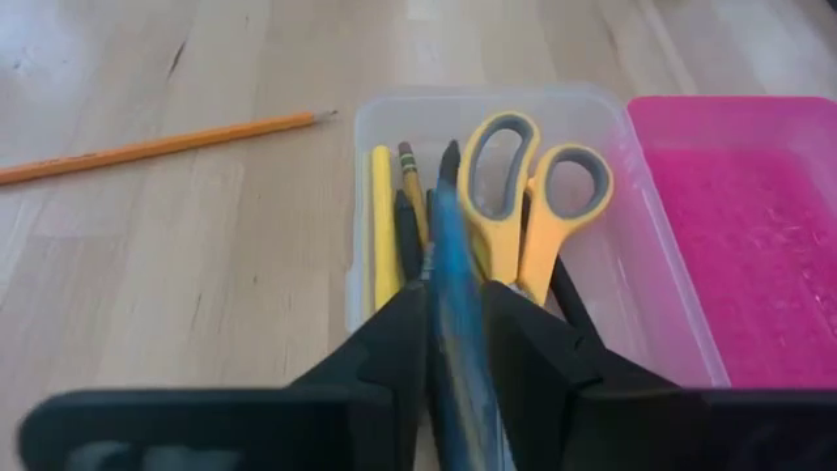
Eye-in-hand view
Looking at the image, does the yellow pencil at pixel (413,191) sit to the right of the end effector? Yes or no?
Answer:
No
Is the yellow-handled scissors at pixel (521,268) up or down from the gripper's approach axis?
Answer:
Down
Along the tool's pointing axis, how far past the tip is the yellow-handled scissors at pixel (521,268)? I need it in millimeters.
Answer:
Around 74mm
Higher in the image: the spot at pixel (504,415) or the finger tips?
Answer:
The finger tips
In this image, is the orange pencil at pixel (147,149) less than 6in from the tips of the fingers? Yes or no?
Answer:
No
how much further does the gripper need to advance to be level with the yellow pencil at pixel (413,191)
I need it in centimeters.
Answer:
Around 10.7cm
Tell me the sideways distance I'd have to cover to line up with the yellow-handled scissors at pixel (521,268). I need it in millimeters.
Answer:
Right: 35mm
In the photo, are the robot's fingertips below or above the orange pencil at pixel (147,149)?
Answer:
Below
